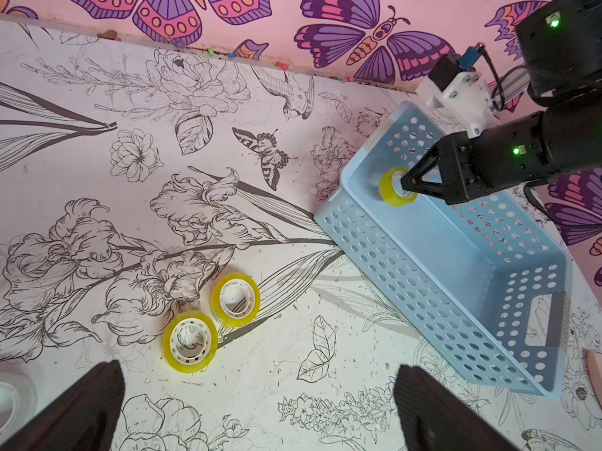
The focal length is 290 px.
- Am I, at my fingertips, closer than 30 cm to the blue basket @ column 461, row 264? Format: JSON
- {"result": false}
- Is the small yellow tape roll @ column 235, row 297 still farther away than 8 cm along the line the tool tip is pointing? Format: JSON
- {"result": true}
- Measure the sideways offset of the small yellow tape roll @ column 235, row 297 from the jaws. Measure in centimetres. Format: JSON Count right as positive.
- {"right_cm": -2.6}
